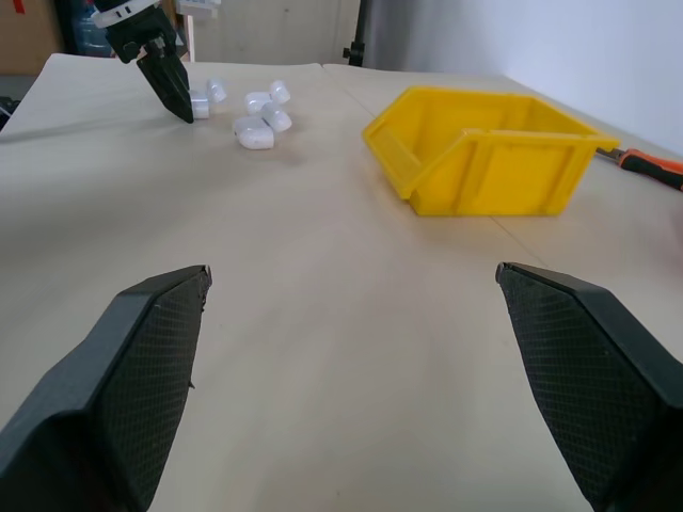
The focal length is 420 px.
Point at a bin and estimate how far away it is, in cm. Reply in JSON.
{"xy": [459, 152], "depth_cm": 32.3}
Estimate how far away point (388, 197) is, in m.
0.397
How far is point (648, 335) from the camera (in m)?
0.065
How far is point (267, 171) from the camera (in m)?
0.406
